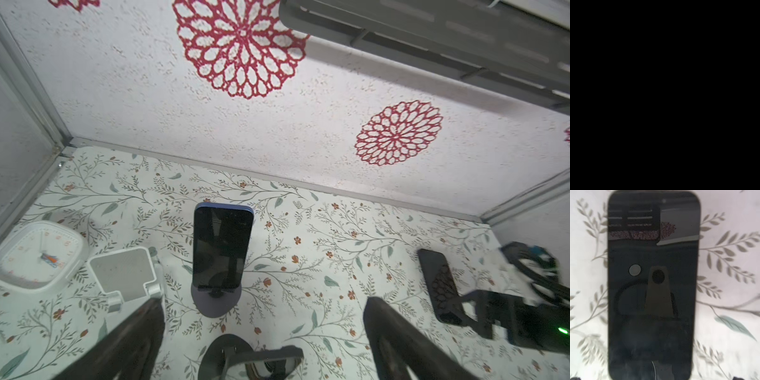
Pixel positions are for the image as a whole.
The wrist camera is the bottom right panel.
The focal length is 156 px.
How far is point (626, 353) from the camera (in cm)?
13.2
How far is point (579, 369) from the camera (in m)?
0.140
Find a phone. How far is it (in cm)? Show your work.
Position in the image: (653, 287)
Edges: (608, 286), (695, 288)
Size in the image = √((695 - 608)² + (288 - 286)²) = 87 px
True size ≈ 7.1 cm
Distance from the camera = focal length × true size / size in the image = 156 × 7.1 / 87 = 12.7 cm
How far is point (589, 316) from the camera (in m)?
0.136
